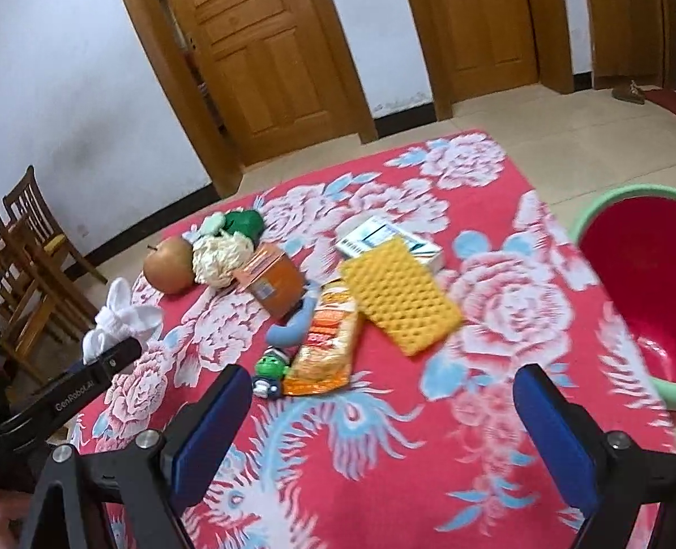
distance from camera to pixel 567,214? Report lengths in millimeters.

981mm or so.

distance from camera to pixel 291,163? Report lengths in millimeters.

1997mm or so.

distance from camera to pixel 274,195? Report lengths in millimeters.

490mm or so.

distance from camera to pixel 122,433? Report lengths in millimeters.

272mm or so.

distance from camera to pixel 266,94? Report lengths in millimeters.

1869mm or so.

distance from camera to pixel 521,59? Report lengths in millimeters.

1740mm or so.

